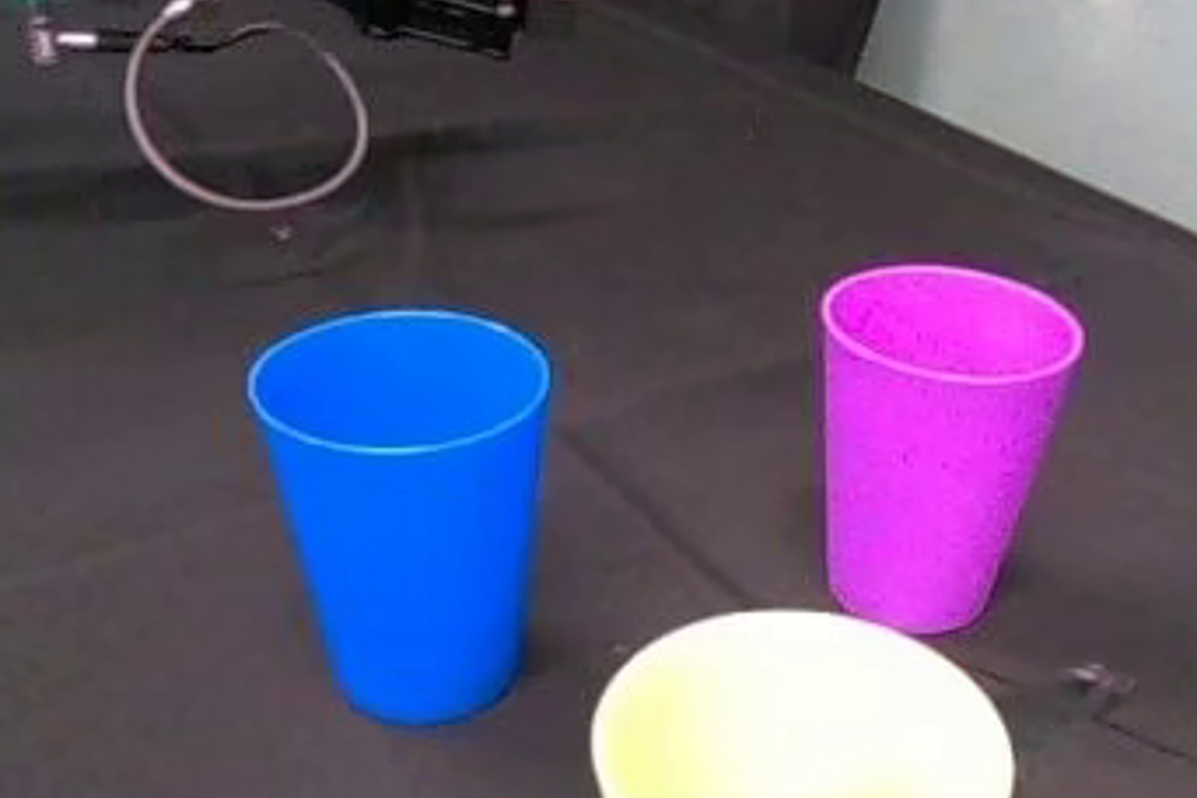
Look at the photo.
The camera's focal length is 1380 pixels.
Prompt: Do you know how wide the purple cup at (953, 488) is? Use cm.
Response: 5.3 cm.

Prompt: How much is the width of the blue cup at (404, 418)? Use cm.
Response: 5.3 cm.

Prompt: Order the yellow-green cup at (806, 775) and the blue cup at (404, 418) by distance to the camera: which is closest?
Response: The yellow-green cup.

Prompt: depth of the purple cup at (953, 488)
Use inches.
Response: 13.1 in.

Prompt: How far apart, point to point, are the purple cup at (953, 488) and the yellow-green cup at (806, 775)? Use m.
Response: 0.114 m.

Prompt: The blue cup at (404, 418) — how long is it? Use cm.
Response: 9.5 cm.

